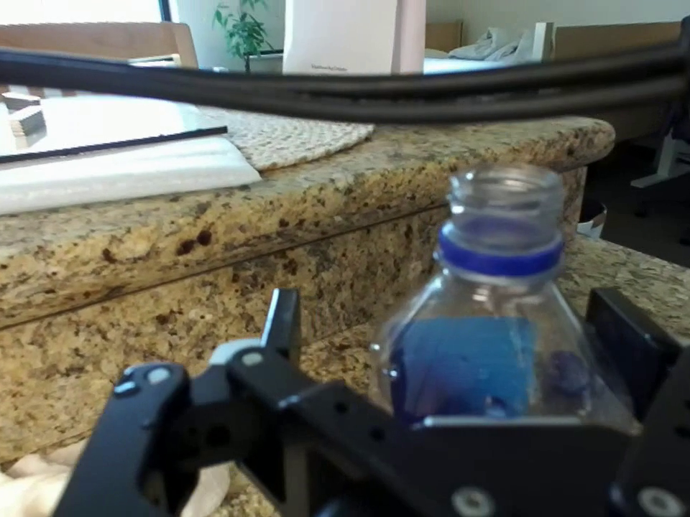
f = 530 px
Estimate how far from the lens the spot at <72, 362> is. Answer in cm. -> 28.1 cm
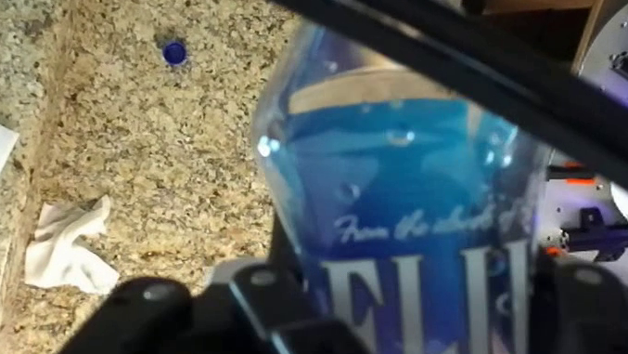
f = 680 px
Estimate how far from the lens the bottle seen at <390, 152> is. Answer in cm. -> 13.1 cm
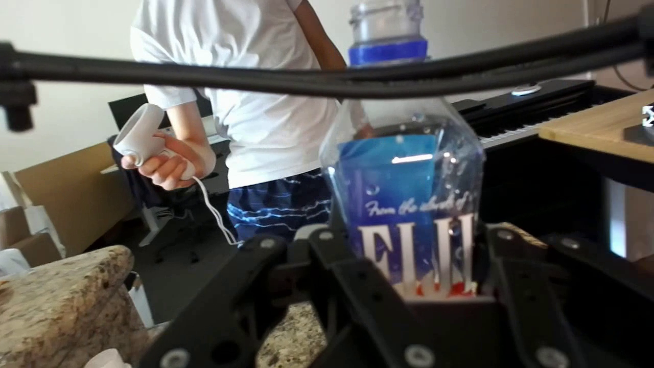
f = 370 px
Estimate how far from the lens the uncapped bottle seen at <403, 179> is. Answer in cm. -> 12.0 cm
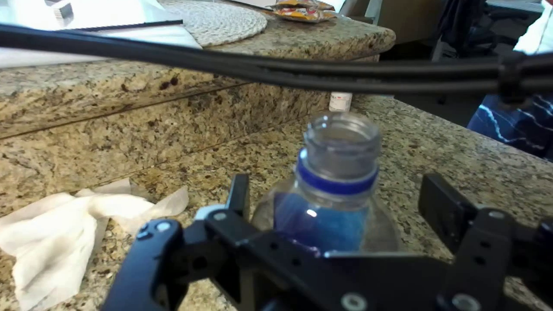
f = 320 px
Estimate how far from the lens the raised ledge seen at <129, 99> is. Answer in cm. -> 31.1 cm
